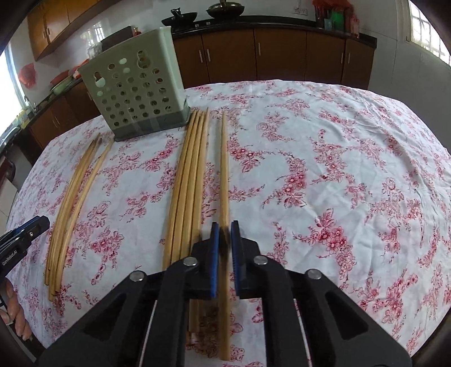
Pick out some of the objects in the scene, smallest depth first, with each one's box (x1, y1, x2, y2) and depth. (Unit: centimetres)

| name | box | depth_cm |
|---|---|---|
| wooden cabinet | [305, 32, 345, 84] | 96.1 |
| wooden cabinet | [254, 28, 306, 81] | 100.1 |
| wooden cabinet | [202, 29, 257, 83] | 103.3 |
| wooden cabinet | [174, 35, 210, 88] | 104.6 |

